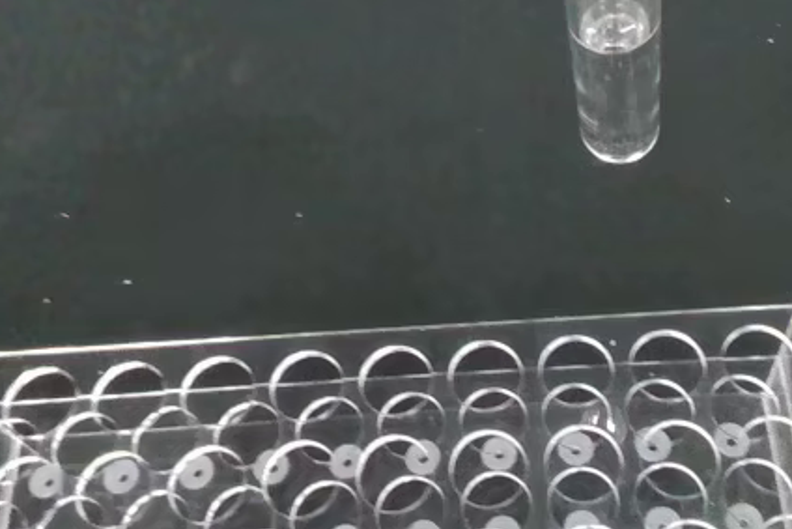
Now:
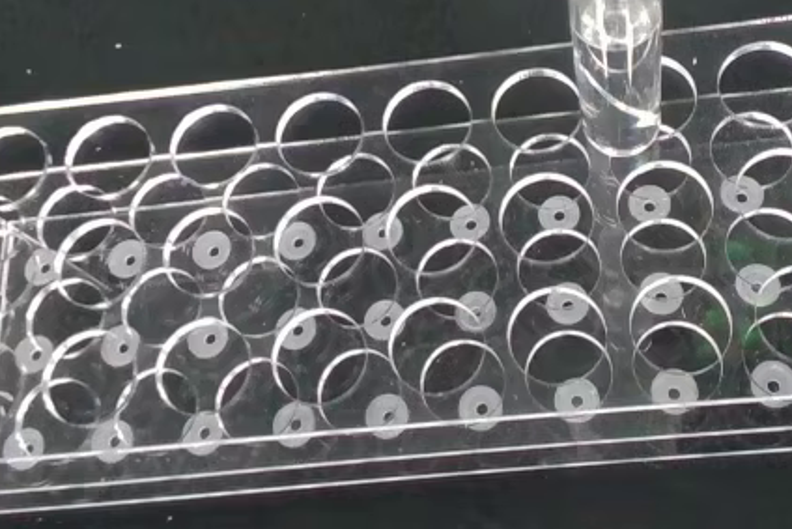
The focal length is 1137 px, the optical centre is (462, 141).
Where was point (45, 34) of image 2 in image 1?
[65, 268]
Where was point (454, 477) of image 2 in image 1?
out of view
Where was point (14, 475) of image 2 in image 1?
out of view
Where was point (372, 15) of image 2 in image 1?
[349, 269]
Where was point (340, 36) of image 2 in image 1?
[321, 285]
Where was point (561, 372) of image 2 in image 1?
out of view
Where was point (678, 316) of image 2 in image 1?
out of view
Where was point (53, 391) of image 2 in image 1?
out of view
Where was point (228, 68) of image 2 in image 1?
[223, 308]
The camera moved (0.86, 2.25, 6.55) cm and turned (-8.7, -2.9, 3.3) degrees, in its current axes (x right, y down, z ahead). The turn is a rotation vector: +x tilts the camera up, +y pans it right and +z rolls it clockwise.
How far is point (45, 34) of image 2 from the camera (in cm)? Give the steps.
Match in image 1: (65, 268)
Lens distortion: small
Corrected for the turn = (65, 268) rotated by (8.7, 2.9, -3.3) degrees = (134, 115)
Disparity in x = 134 − 45 = 89 px
Pixels from centre = 134 − 462 = -328 px
Depth = (focal length × move right − pixels from centre × move ahead) ÷ disparity = (1137 × 0.86 − (-328) × 6.55) ÷ 89 = (977.82 − (-2148.4)) ÷ 89 = 3126.22 ÷ 89 = 35.1 cm
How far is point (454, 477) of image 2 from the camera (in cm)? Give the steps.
Match in image 1: out of view, so can't triangulate
Depth ≈ 28.3 cm
